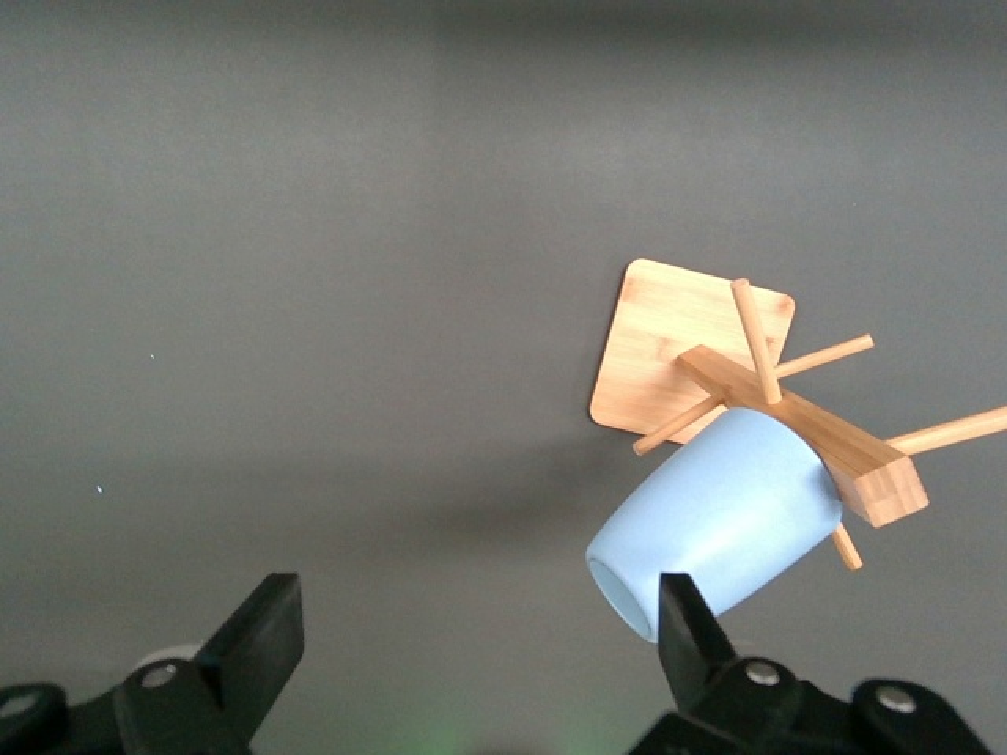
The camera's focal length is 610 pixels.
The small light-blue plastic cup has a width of 7 cm.
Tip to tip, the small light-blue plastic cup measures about 12 cm.
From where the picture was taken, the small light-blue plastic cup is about 28 cm away.
